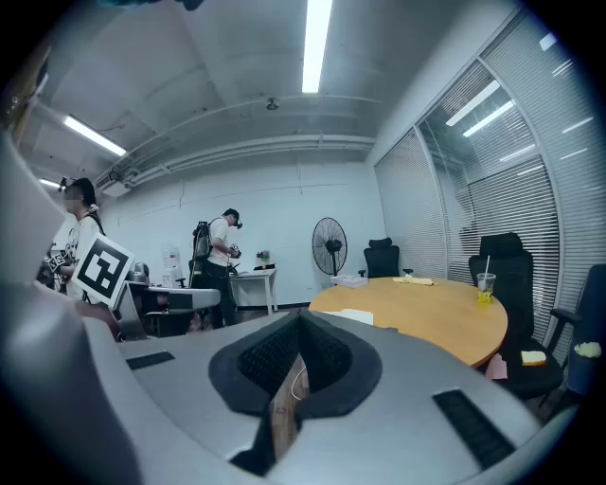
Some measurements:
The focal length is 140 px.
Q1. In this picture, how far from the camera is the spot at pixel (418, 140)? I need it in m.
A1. 1.203 metres

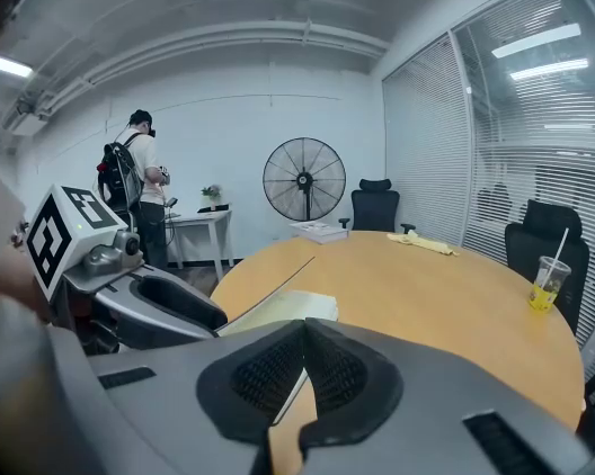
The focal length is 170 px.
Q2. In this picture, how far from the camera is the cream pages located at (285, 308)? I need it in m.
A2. 0.298 metres

